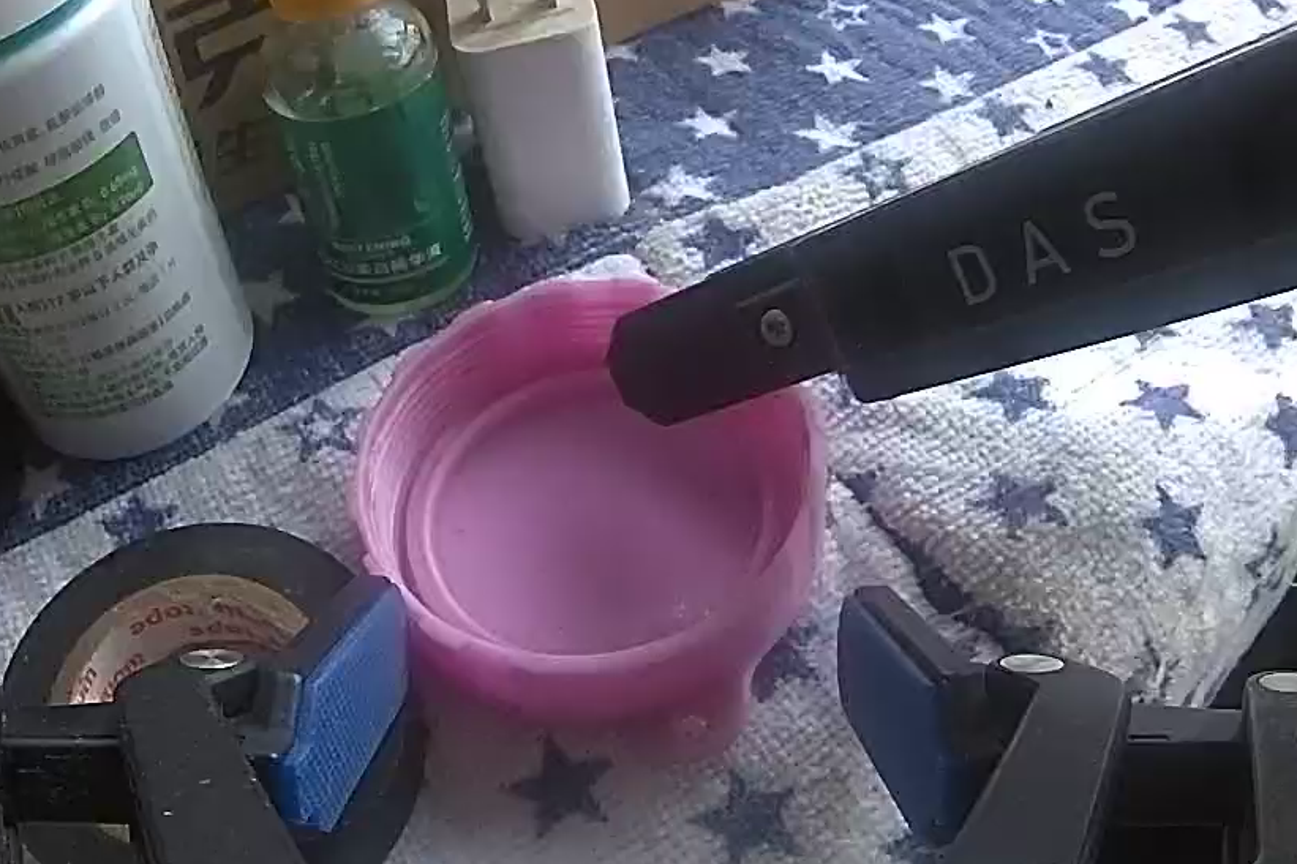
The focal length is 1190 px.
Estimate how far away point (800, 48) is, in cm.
28.9
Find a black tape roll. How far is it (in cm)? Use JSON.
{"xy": [198, 616], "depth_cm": 17.2}
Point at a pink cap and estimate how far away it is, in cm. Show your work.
Location: (593, 522)
Endpoints: (387, 385), (788, 629)
Size in the image = sqrt((788 - 387)^2 + (629 - 385)^2) = 469 px
Real size: about 7.0 cm
Distance from the camera = focal length * real size / size in the image = 1190 * 7.0 / 469 = 17.8 cm
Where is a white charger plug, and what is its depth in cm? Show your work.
Location: (537, 79)
Endpoints: (465, 102), (609, 73)
Size in the image = sqrt((609 - 465)^2 + (102 - 73)^2) = 147 px
Real size: about 2.8 cm
Distance from the camera = focal length * real size / size in the image = 1190 * 2.8 / 147 = 22.7 cm
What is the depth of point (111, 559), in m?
0.176
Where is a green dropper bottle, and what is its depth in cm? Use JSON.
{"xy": [356, 95], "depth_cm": 19.7}
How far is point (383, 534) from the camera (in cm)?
16.8
